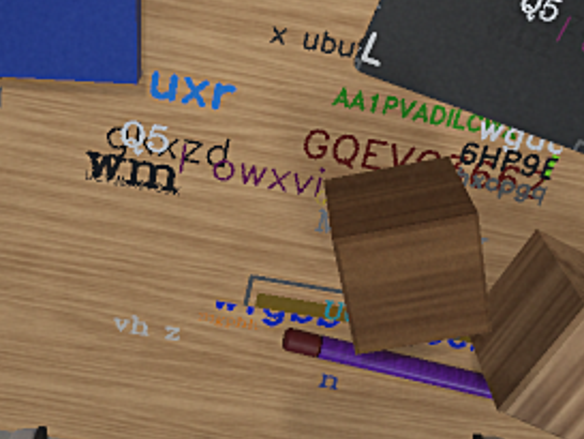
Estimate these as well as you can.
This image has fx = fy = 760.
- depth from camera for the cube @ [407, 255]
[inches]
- 8.3 inches
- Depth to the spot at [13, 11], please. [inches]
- 8.1 inches
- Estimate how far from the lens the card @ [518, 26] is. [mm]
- 220 millimeters
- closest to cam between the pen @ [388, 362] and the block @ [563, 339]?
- The block
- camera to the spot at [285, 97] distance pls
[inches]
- 9.0 inches
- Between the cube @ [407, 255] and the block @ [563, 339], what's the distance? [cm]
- 5.1 centimeters
